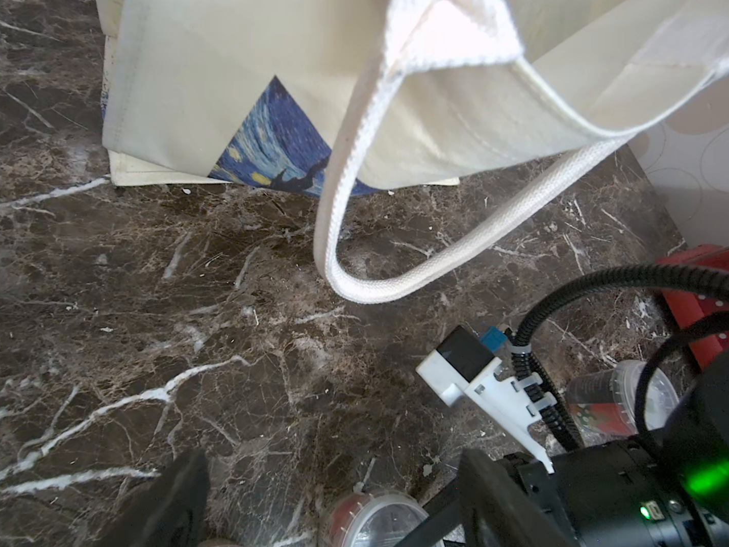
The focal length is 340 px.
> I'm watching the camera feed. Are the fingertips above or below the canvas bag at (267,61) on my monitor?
below
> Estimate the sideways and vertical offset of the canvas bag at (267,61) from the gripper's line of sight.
2.7 cm left and 9.7 cm up
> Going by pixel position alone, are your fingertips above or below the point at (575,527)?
above
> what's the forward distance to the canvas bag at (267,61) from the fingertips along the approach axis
10.2 cm
